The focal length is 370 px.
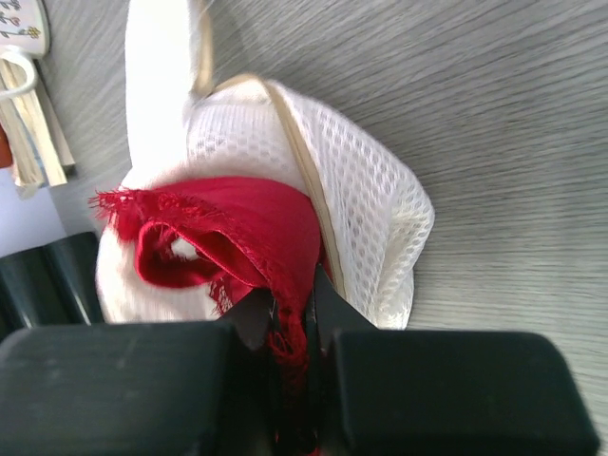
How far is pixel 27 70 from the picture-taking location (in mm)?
398

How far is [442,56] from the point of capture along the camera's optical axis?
146 millimetres

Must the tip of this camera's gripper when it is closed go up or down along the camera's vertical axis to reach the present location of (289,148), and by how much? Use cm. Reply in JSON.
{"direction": "up", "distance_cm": 4.9}

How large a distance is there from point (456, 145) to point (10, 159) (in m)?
0.54

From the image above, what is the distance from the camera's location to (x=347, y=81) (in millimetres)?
177

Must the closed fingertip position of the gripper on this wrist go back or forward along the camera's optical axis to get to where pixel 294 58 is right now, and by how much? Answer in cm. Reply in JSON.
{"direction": "forward", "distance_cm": 4.5}

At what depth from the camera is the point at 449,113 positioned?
0.494 ft

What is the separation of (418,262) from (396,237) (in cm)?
3.3

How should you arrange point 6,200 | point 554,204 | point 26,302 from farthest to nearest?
point 6,200
point 26,302
point 554,204

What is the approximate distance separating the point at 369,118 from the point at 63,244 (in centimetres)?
46.6

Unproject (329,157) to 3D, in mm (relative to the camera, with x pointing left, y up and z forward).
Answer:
(-9, 28, 149)

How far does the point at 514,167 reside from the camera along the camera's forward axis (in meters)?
0.14

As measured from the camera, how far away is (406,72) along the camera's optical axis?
6.19 inches

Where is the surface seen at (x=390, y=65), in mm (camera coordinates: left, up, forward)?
(-37, 70, 160)

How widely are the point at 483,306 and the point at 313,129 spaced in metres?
0.11

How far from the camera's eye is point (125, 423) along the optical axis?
0.03 metres

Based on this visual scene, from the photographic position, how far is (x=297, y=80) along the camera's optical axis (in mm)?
197

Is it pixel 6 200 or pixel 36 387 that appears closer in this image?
pixel 36 387

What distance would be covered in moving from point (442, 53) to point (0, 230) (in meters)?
0.69

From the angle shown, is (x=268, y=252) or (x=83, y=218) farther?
(x=83, y=218)

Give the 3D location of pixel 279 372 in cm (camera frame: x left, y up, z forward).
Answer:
(0.6, -3.2, 8.1)

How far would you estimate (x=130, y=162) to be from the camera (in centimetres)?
36.6

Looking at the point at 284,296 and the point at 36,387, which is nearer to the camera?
the point at 36,387

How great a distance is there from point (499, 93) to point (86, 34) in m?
0.37

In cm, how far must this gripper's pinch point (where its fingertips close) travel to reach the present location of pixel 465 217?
7.6

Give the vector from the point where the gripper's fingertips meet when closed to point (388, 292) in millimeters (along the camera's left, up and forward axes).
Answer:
(-39, -10, 15)

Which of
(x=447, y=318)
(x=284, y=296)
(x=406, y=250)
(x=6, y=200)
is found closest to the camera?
(x=284, y=296)
